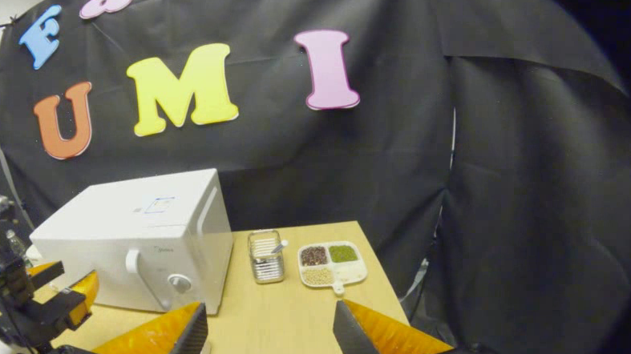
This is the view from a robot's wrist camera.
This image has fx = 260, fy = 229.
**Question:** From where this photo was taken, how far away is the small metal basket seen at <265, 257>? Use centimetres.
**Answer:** 56.0

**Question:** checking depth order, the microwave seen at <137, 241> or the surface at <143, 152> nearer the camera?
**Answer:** microwave seen at <137, 241>

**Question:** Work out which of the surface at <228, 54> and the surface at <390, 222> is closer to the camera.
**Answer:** surface at <228, 54>

